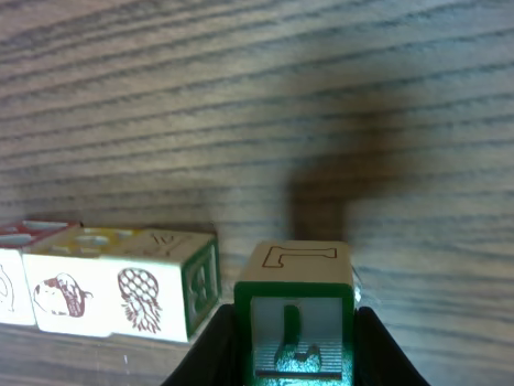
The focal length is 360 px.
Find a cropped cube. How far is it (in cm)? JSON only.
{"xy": [294, 288], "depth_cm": 7.9}
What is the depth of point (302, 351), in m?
0.08
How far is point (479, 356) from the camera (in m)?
0.14
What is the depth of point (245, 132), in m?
0.13
